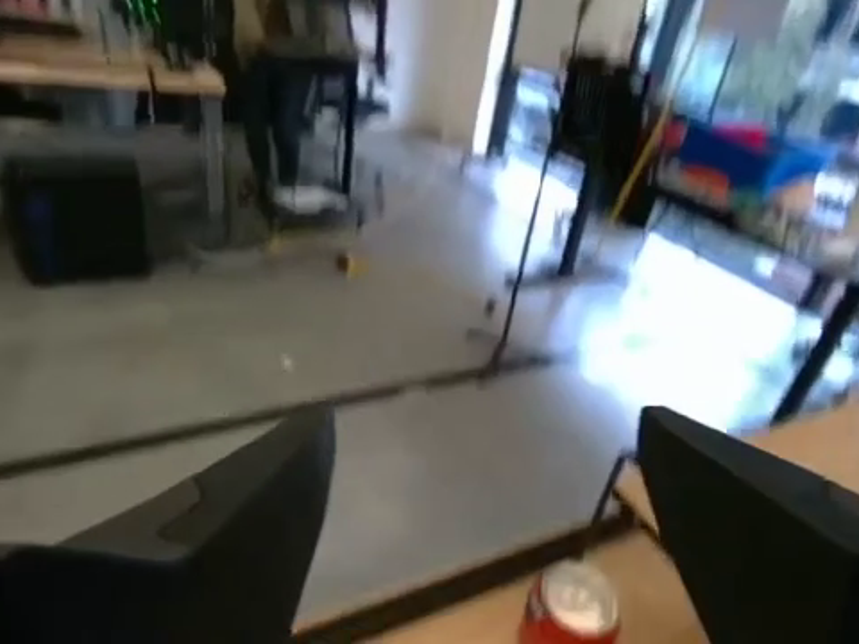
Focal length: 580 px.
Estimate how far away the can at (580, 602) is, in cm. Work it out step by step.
Actual span ≈ 6.1 cm
Edges: (527, 602), (616, 602)
Span in the image = 616 - 527 = 89 px
Depth = focal length · actual span / span in the image = 580 · 6.1 / 89 = 39.8 cm
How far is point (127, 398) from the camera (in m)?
1.915
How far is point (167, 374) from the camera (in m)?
2.048
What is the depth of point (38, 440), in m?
1.693
